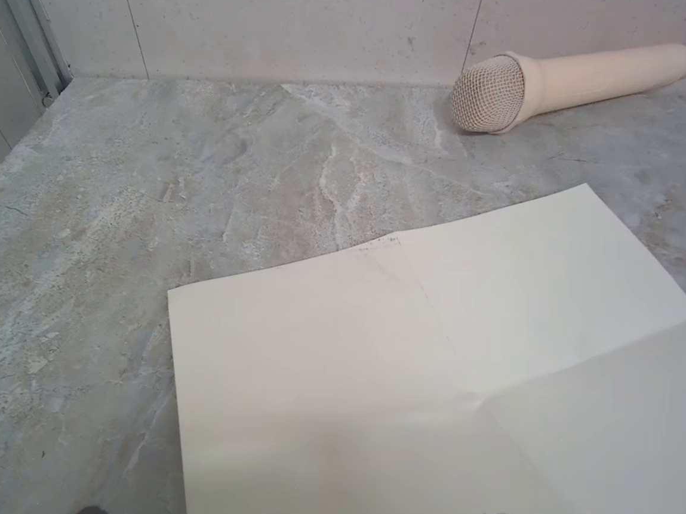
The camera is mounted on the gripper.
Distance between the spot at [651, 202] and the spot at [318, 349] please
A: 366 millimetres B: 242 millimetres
B

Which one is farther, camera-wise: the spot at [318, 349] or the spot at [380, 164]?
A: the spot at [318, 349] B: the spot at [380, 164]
B

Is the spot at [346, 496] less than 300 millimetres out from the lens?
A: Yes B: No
A

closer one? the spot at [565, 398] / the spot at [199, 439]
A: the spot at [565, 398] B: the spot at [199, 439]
B

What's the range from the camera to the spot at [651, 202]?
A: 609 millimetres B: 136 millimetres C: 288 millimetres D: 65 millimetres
C

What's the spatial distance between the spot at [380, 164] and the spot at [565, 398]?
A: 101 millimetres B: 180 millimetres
B

